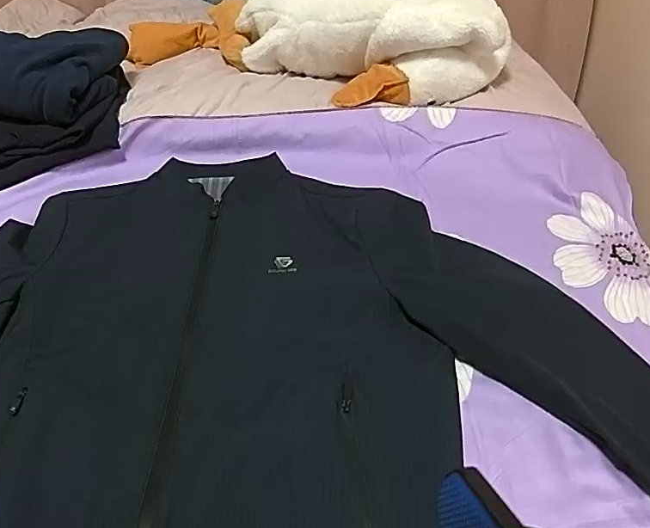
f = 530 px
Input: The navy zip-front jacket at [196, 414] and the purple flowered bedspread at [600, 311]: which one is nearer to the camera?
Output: It looks like the navy zip-front jacket is nearer.
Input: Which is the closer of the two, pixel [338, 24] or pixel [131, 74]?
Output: Pixel [338, 24] is nearer the lens.
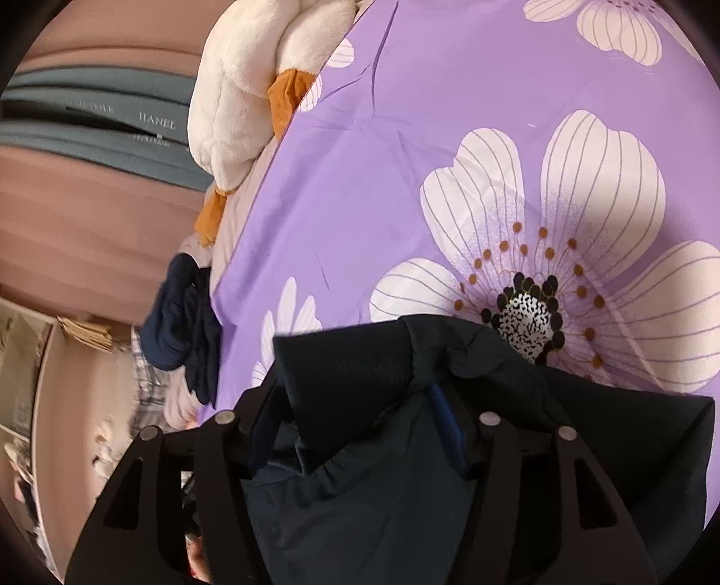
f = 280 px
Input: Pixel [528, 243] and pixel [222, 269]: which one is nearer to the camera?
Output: It looks like pixel [528, 243] is nearer.
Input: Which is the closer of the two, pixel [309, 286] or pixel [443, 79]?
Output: Pixel [443, 79] is nearer the lens.
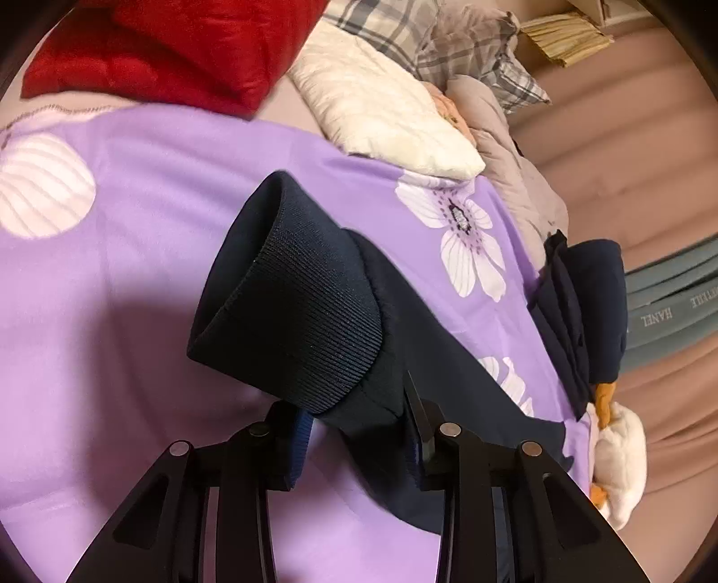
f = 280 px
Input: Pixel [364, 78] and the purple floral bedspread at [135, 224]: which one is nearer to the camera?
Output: It looks like the purple floral bedspread at [135, 224] is nearer.
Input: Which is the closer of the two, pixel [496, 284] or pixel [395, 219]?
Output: Pixel [395, 219] is nearer the lens.
